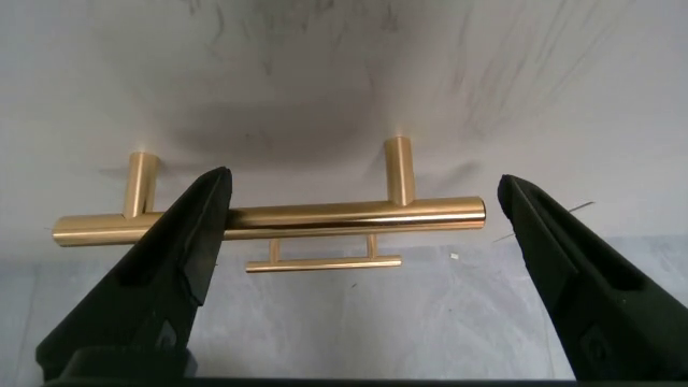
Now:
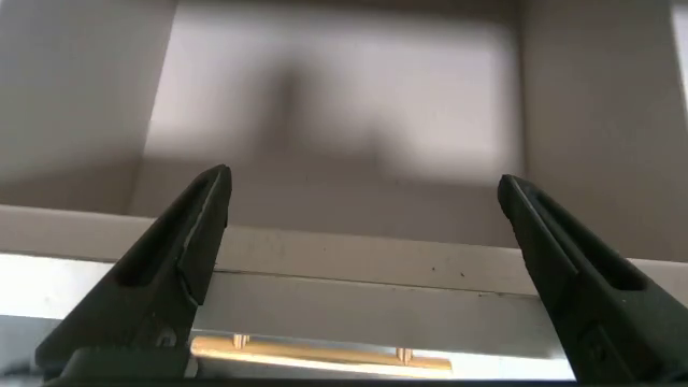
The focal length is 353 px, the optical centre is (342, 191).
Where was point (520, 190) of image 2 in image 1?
on the gripper
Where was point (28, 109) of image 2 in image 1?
out of view
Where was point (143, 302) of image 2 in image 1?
on the gripper
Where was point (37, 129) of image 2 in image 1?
out of view
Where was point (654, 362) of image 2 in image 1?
on the gripper
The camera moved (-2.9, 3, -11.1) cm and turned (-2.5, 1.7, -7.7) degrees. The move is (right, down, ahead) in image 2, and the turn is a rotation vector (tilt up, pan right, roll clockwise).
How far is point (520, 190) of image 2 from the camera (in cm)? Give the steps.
In image 1: it moves with the camera, so can't triangulate
Depth ~ 11.1 cm
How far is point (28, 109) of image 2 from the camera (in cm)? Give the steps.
In image 1: out of view, so can't triangulate
Depth ~ 17.7 cm
